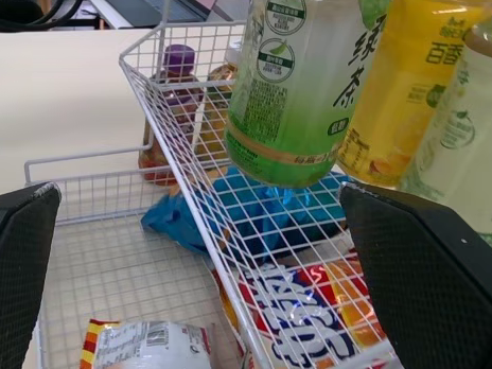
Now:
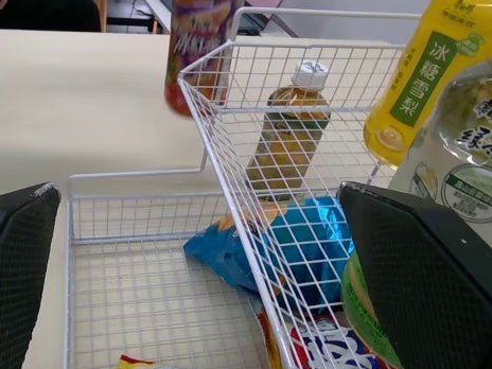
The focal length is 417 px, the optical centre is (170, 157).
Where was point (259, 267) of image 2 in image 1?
[194, 203]
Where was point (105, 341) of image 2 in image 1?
[74, 310]
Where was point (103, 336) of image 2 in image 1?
[72, 305]
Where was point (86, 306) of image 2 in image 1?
[54, 281]
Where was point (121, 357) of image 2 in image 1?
[90, 321]
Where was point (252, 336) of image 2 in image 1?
[209, 291]
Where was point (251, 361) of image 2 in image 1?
[209, 311]
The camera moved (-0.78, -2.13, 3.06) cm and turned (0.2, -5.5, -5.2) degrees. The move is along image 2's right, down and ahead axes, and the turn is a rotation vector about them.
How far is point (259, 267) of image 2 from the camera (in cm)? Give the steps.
Match in image 1: (194, 203)
Lens distortion: small
With the camera's turn undone = (194, 203) rotated by (-0.2, 5.5, 5.2) degrees = (230, 209)
Disparity in y = 209 - 267 = -58 px
Pixels from centre = 209 - 157 = 52 px
Depth = (focal length · move down - pixels from centre · move ahead) / disparity = (417 · (-2.13) - 52 · 3.06) / (-58) = (-888.21 - 159.12) / (-58) = -1047.33 / (-58) = 18.1 cm
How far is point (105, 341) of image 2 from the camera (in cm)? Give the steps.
Match in image 1: (74, 310)
Lens distortion: small
With the camera's turn undone = (74, 310) rotated by (-0.2, 5.5, 5.2) degrees = (102, 301)
Disparity in y = 301 - 341 = -40 px
Pixels from centre = 301 - 157 = 144 px
Depth = (focal length · move down - pixels from centre · move ahead) / disparity = (417 · (-2.13) - 144 · 3.06) / (-40) = (-888.21 - 440.64) / (-40) = -1328.85 / (-40) = 33.2 cm
